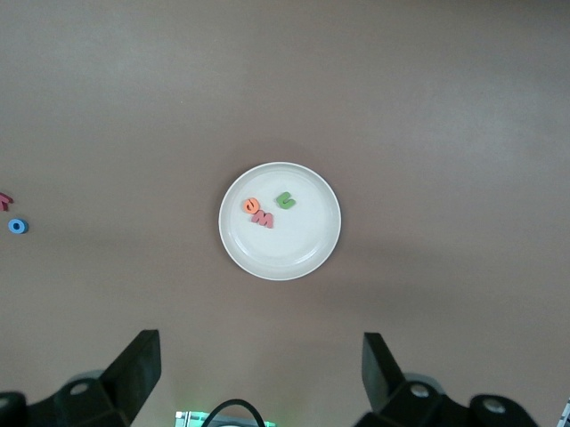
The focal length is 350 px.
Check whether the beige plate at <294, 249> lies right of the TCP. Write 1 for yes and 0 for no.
1
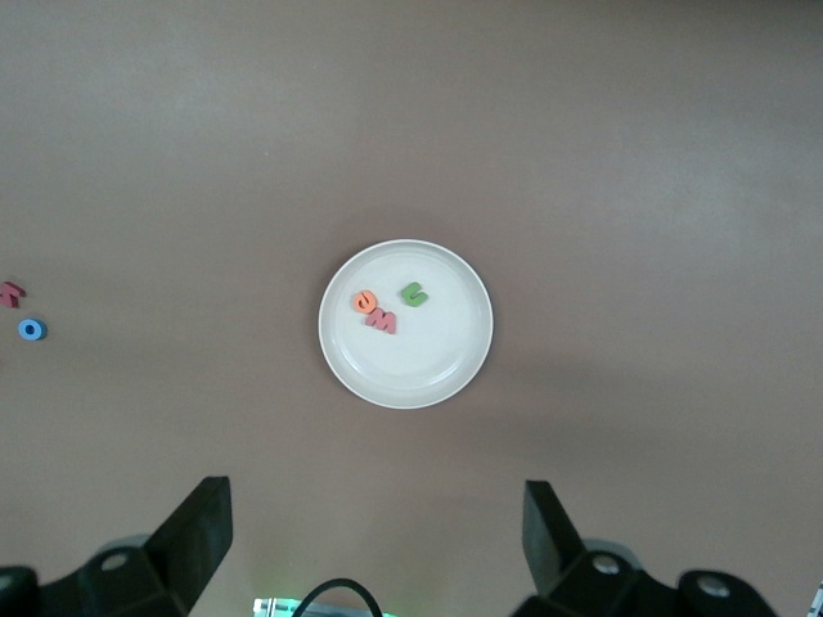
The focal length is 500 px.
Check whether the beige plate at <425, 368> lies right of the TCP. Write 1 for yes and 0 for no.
1
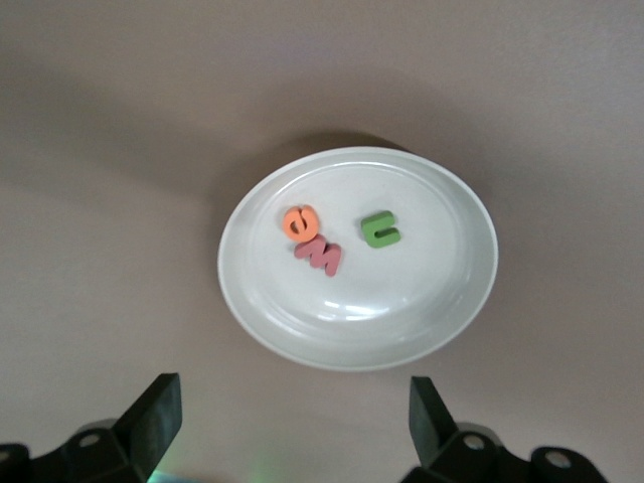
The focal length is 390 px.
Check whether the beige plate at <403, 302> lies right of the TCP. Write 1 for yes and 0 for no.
1
